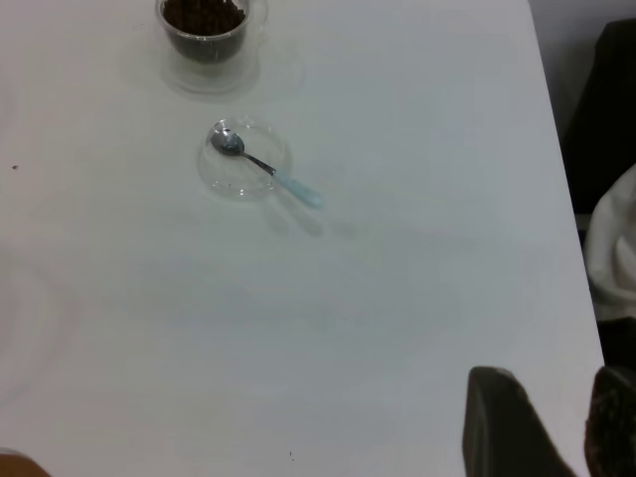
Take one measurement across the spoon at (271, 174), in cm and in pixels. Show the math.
True size ≈ 12.7 cm
Opposite edges: (214, 132), (317, 208)
Size in the image = √((317 − 214)² + (208 − 132)²) = 128 px
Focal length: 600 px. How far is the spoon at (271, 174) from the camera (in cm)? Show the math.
Depth = focal length × true size ÷ size in the image = 600 × 12.7 ÷ 128 = 59.5 cm
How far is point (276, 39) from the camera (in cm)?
66.1
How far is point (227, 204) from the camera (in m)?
0.55
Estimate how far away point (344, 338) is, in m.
0.49
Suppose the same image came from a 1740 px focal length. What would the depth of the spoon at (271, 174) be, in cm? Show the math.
Depth = focal length × true size ÷ size in the image = 1740 × 12.7 ÷ 128 = 172.6 cm
